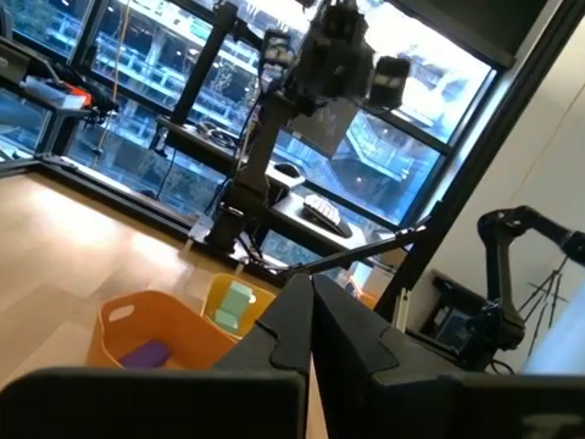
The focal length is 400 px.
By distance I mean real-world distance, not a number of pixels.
Now find how far the spot at pixel (312, 246) is from the spot at pixel (105, 70). Answer: It comes to 3.00 metres.
How much distance separates the camera from the spot at pixel (105, 70)? Answer: The camera is 3.27 metres from the spot at pixel (105, 70).
Could you check which is nearer to the camera, the spot at pixel (312, 246) or the spot at pixel (551, 192)? Answer: The spot at pixel (312, 246) is closer.
What depth would a depth sensor at the camera report for the spot at pixel (95, 23)? Answer: Somewhere near 3.17 metres.
From this vantage point, how far off is the spot at pixel (107, 111)? Answer: I'd say 2.37 metres.
What depth would a depth sensor at the camera report for the spot at pixel (334, 196)? Answer: The depth is 3.70 metres.
Report the depth value at the spot at pixel (161, 61). Answer: 3.30 metres, roughly.
